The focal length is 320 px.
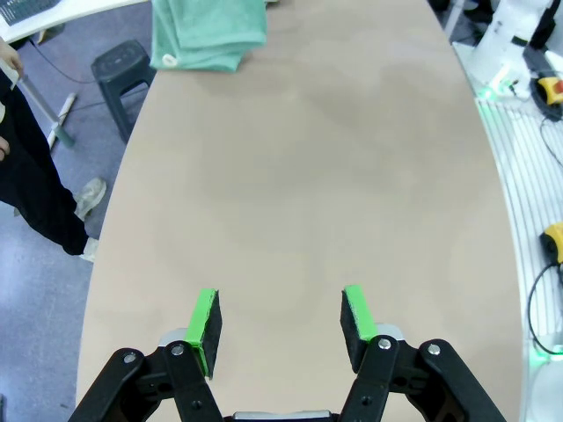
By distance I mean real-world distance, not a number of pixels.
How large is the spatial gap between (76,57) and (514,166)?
8.992ft

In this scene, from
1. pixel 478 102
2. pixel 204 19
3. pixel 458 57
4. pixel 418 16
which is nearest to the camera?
pixel 204 19

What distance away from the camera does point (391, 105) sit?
47.9 cm

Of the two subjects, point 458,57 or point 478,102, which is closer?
point 478,102

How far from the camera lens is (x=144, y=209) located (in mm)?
410

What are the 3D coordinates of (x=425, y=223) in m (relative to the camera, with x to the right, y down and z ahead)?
(0.194, 0.009, 0.397)

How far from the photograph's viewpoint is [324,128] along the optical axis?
1.506 feet

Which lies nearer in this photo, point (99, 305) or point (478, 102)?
point (99, 305)

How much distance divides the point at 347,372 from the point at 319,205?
8.23 inches

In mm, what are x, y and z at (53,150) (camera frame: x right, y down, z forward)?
(-1353, -398, 1542)

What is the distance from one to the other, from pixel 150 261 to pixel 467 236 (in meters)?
0.425

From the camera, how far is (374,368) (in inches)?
3.40

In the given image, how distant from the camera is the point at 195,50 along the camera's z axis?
1.569 feet

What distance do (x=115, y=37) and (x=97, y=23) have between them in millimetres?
478

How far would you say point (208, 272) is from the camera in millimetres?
376

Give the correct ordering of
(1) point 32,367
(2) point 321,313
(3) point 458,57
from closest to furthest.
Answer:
1. (2) point 321,313
2. (3) point 458,57
3. (1) point 32,367

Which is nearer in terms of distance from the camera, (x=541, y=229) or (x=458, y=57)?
(x=541, y=229)

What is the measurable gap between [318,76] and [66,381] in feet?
4.991

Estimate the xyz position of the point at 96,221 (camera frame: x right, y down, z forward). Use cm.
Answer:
(-88.0, 1.8, 136.1)

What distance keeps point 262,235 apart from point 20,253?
5.412ft

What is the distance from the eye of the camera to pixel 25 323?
1.158 meters

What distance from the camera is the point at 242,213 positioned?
40.6 centimetres

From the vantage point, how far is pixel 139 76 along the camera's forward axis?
119.3cm
